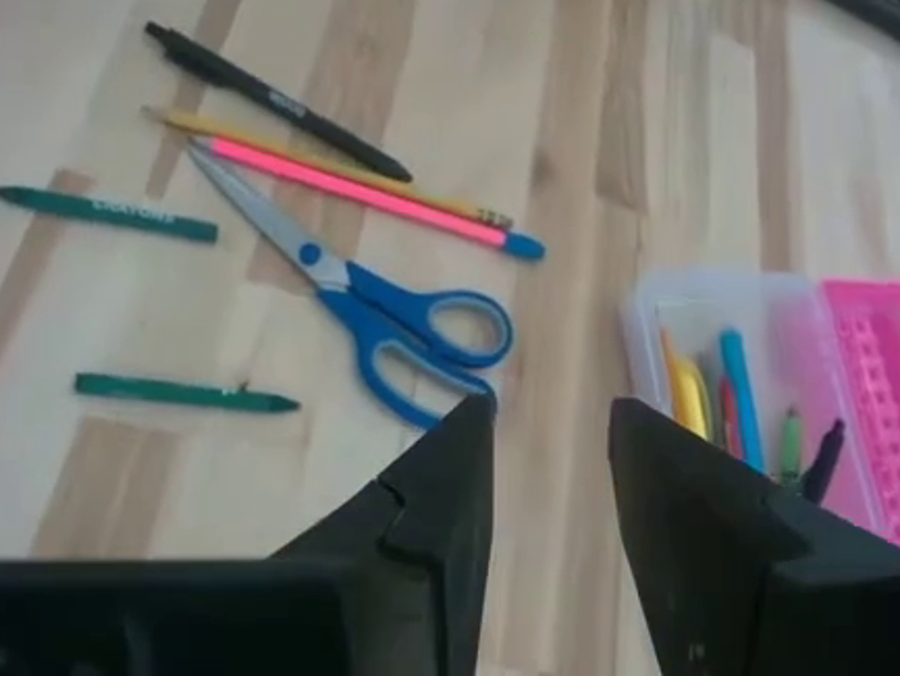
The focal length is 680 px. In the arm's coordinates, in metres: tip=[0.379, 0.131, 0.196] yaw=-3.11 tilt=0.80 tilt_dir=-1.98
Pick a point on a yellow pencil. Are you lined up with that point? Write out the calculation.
Yellow pencil: pixel (273, 142)
Going straight down, the gripper lands at: (314, 499)
Error right in the image ≈ -0.037 m
Error up in the image ≈ 0.168 m
Image right, in the arm's axes = (cos(yaw), sin(yaw)) = (cos(-3.11), sin(-3.11)) = (-1.000, -0.032)
Image up, in the arm's axes = (-sin(yaw), cos(yaw)) = (0.032, -1.000)
Move = error right × image right + error up × image up = -0.037 × (-1.000, -0.032) + 0.168 × (0.032, -1.000) = (0.042, -0.167) m
Target = tip + move = (0.379, 0.131) + (0.042, -0.167) = (0.421, -0.036) m
Length of the move = √(0.042² + (-0.167)²) = 0.172 m
Lined up (within 0.02 m)? 0.172 ≥ 0.02, so no
